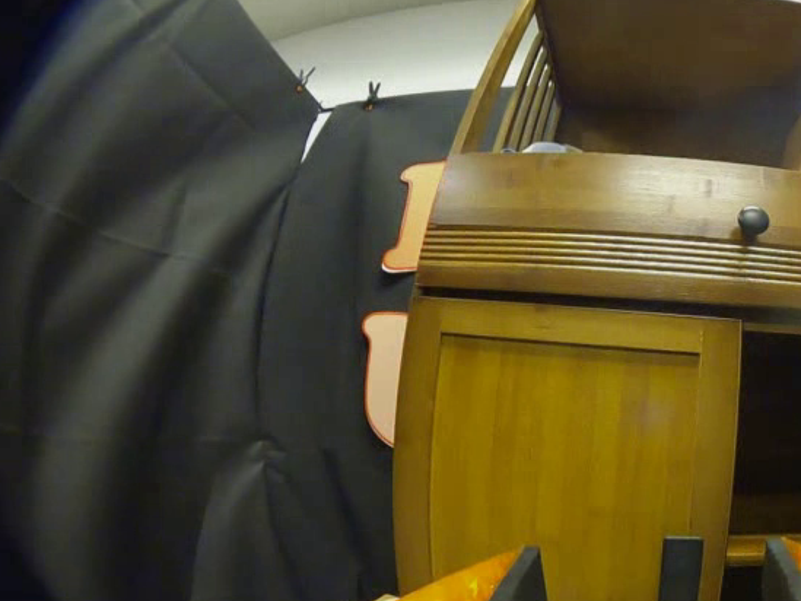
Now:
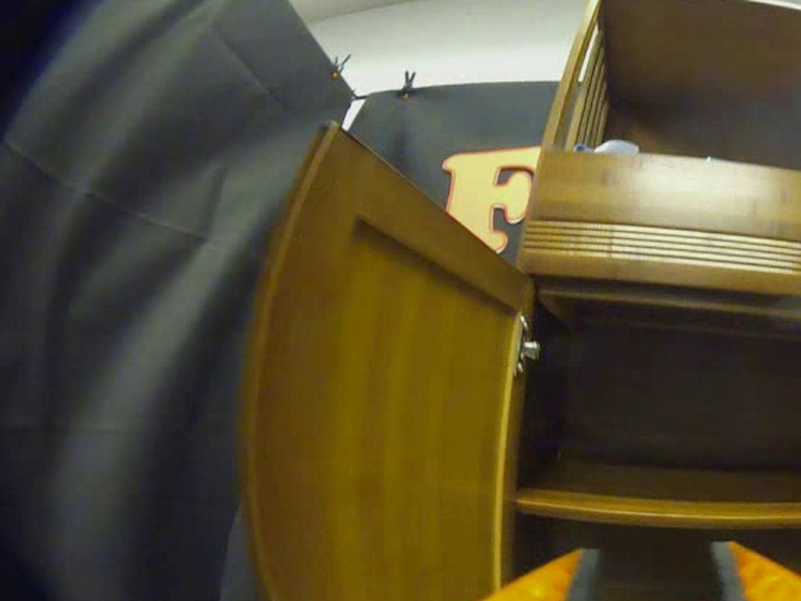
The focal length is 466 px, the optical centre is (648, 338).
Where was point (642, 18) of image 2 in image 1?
[581, 13]
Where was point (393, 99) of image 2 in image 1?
[357, 111]
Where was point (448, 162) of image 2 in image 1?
[406, 173]
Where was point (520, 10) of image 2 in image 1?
[494, 18]
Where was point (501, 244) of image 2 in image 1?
hidden
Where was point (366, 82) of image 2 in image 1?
[333, 94]
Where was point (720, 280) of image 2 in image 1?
[627, 288]
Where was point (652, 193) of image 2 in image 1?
[561, 193]
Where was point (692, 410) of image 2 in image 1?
hidden
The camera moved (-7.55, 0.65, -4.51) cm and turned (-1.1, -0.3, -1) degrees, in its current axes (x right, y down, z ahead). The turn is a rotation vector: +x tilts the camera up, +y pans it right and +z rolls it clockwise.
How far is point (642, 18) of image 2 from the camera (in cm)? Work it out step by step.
In image 1: (581, 13)
Lens distortion: too large to triangulate
Estimated depth ≈ 57.8 cm
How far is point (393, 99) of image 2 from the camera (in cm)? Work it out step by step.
In image 1: (357, 111)
Lens distortion: too large to triangulate
Estimated depth ≈ 96.3 cm
